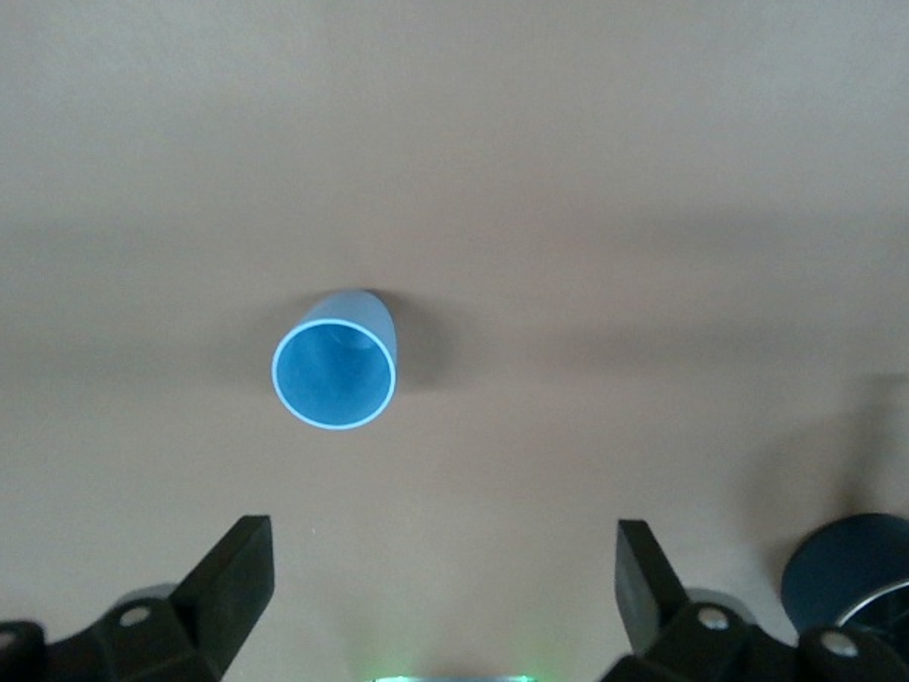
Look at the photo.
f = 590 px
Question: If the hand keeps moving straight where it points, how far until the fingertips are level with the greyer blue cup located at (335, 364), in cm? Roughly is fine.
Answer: 29

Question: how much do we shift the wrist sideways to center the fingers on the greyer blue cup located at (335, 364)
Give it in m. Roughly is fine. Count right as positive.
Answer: -0.10

